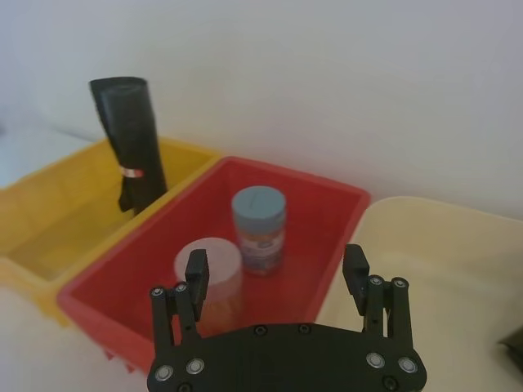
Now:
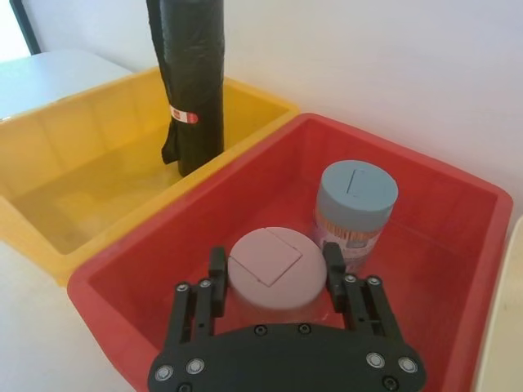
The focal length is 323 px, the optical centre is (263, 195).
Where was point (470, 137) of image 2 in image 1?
[344, 157]
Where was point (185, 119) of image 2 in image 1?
[133, 174]
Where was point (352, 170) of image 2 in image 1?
[254, 192]
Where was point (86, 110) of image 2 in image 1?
[52, 179]
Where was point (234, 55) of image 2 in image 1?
[170, 119]
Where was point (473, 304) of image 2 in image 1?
[332, 263]
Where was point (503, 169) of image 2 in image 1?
[370, 176]
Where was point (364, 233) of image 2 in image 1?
[267, 234]
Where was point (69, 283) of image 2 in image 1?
[56, 298]
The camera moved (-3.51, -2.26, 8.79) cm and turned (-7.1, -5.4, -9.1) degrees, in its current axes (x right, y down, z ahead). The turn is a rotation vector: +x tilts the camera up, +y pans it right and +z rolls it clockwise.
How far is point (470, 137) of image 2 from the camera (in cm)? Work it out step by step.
In image 1: (344, 157)
Lens distortion: small
Without the rotation = (344, 157) rotated by (7.1, 5.4, 9.1) degrees = (388, 131)
Shift in x = 388 - 470 = -82 px
Pixels from centre = 388 - 263 = 125 px
Depth = (focal length * move right - pixels from centre * move ahead) / shift = (323 * (-3.51) - 125 * 8.79) / (-82) = (-1133.73 - 1098.75) / (-82) = -2232.48 / (-82) = 27.2 cm
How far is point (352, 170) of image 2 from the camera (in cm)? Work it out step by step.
In image 1: (254, 192)
Lens distortion: small
Without the rotation = (254, 192) rotated by (7.1, 5.4, 9.1) degrees = (288, 153)
Shift in x = 288 - 352 = -64 px
Pixels from centre = 288 - 263 = 25 px
Depth = (focal length * move right - pixels from centre * move ahead) / shift = (323 * (-3.51) - 25 * 8.79) / (-64) = (-1133.73 - 219.75) / (-64) = -1353.48 / (-64) = 21.1 cm
